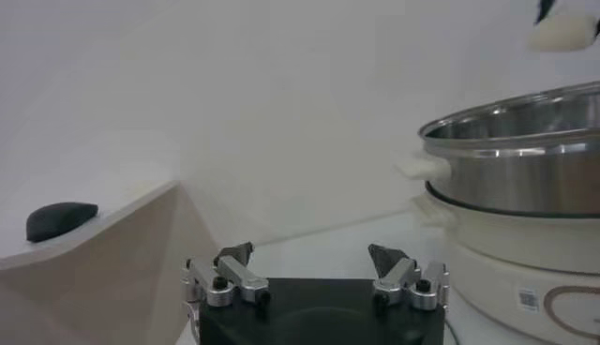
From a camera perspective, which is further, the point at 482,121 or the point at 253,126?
the point at 253,126

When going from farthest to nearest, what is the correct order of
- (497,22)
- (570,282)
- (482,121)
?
(497,22) → (482,121) → (570,282)

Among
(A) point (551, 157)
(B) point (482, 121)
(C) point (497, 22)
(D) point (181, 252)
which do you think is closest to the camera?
(A) point (551, 157)

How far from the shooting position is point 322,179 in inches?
27.42

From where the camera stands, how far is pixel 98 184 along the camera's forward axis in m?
0.738

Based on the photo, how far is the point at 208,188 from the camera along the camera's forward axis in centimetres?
72.2

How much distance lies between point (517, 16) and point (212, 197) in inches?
28.98

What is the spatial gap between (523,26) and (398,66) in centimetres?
24.4

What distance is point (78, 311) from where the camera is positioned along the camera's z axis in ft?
2.779

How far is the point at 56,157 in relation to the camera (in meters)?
0.727

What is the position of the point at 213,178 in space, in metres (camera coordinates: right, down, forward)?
(-0.204, 0.011, 0.714)

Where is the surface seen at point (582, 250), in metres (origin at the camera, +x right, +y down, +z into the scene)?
(0.247, 0.068, 0.269)

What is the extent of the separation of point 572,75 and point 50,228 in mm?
953

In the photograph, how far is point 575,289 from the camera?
28.2 centimetres

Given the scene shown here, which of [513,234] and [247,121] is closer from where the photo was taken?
[513,234]

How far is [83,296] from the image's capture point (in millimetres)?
831

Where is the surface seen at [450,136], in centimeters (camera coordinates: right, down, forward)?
(21.8, -5.5, 45.0)

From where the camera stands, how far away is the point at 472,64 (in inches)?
24.22

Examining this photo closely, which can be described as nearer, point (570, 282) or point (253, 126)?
point (570, 282)

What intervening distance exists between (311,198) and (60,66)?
62.6 centimetres

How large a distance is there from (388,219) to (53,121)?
0.795 m

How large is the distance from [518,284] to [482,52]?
0.481 m

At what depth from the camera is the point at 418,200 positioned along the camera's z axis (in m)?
0.420
